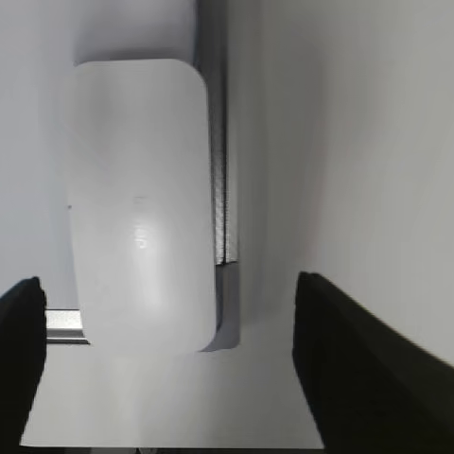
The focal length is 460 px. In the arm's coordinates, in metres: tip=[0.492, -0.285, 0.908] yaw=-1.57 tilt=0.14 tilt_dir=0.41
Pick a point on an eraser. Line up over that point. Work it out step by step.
Eraser: at (137, 203)
Spot straight below the gripper: (175, 206)
Offset right in the image ≈ -0.017 m
Offset up in the image ≈ 0.001 m
Image right, in the arm's axes = (cos(yaw), sin(yaw)) = (cos(-1.57), sin(-1.57)) = (0.001, -1.000)
Image up, in the arm's axes = (-sin(yaw), cos(yaw)) = (1.000, 0.001)
Move = offset right × image right + offset up × image up = -0.017 × (0.001, -1.000) + 0.001 × (1.000, 0.001) = (0.001, 0.017) m
Target = tip + move = (0.492, -0.285) + (0.001, 0.017) = (0.493, -0.268) m
Distance to move = √(0.001² + 0.017²) = 0.017 m
Lined up to begin with (within 0.02 m)? 0.017 < 0.02, so yes
